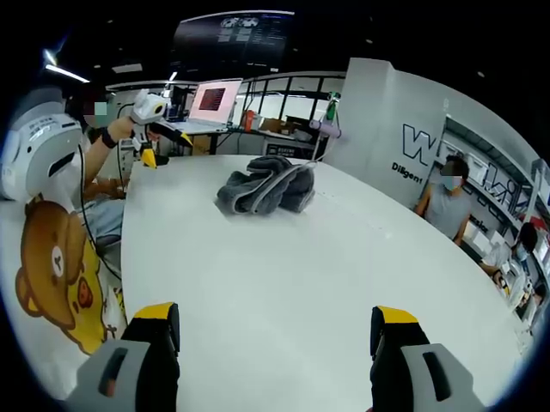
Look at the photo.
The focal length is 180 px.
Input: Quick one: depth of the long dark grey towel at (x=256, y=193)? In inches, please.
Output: It's 15.3in away.
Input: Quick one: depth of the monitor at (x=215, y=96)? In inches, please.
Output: It's 26.2in away.
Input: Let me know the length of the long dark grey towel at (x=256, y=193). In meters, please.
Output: I'd put the long dark grey towel at (x=256, y=193) at 0.220m.
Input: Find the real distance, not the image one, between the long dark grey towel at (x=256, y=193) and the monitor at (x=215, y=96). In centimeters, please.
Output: My estimate is 63.8cm.
